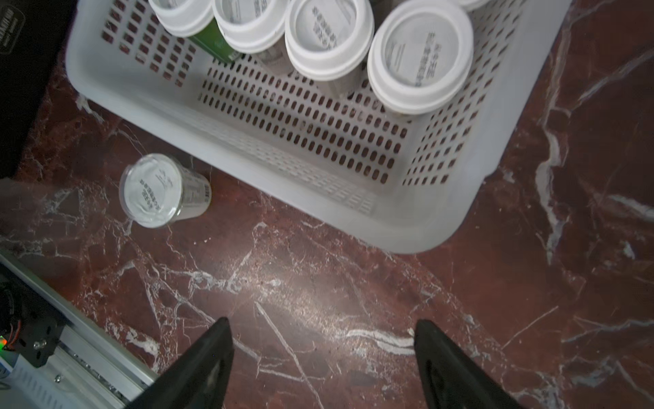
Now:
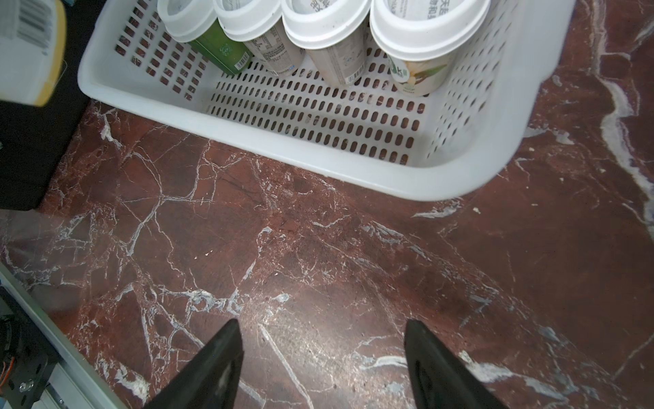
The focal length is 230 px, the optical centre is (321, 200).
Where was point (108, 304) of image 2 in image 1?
[110, 277]
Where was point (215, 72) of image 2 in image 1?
[206, 56]
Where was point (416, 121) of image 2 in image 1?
[398, 144]
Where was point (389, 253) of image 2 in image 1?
[364, 254]
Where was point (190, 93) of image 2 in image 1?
[180, 79]
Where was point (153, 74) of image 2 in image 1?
[143, 61]
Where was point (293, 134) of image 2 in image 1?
[288, 139]
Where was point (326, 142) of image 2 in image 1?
[318, 151]
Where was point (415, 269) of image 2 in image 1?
[383, 268]
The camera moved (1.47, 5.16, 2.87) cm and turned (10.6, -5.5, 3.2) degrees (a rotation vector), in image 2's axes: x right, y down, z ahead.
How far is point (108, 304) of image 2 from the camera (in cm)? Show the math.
Same point in image 1: (110, 277)
Lens distortion: small, but non-square pixels can throw off triangulation
Depth ≈ 28.6 cm
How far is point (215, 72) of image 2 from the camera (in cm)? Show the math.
Same point in image 1: (206, 56)
Lens distortion: small, but non-square pixels can throw off triangulation
Depth ≈ 30.3 cm
